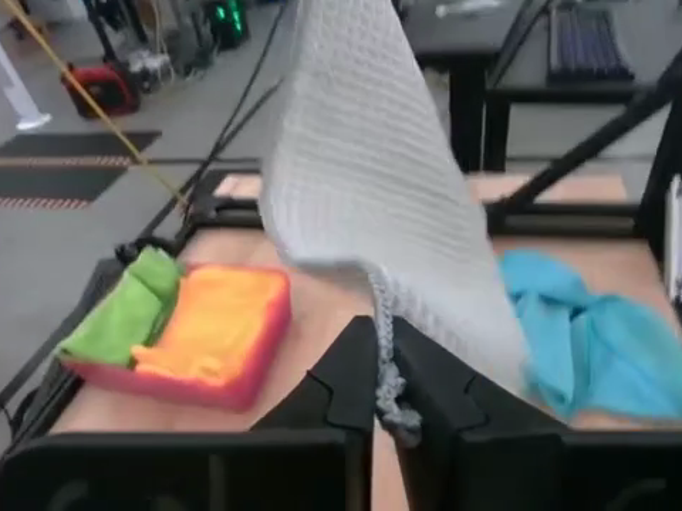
> Does the photo show a pink-red tray?
Yes
> Would you say the surface at (x=659, y=345) or the surface at (x=608, y=232) is farther from the camera?
The surface at (x=608, y=232) is further away.
